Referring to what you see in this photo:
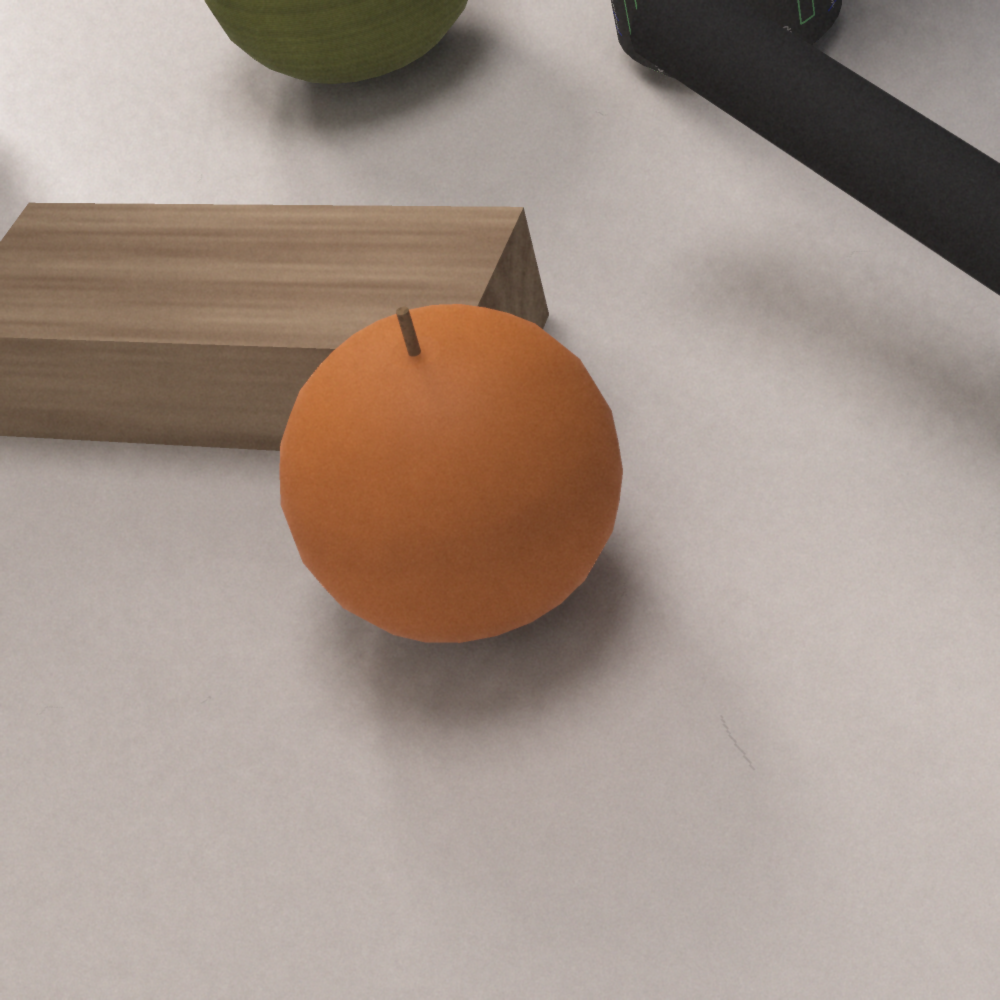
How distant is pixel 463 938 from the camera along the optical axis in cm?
37.2

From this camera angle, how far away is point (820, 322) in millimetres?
476

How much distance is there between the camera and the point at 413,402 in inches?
15.22

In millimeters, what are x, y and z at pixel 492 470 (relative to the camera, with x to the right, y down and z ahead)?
(-1, -5, 383)

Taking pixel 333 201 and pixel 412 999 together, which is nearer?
pixel 412 999

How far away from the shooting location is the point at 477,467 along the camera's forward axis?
0.382 metres

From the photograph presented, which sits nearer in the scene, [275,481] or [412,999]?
[412,999]

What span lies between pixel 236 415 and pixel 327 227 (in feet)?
0.164

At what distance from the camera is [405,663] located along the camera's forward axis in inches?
16.71

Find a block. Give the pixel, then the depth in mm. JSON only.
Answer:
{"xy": [223, 307], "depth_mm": 473}

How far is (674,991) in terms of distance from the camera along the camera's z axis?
35.5cm

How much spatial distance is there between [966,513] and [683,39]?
0.119 metres

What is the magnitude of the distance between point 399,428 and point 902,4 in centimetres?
25.5

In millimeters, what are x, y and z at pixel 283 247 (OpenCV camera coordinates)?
(-51, -59, 486)

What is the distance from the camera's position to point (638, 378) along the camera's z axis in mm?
475

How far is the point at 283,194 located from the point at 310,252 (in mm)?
85

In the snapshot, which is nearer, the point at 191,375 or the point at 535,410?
the point at 535,410

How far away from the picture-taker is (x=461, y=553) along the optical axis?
385 mm
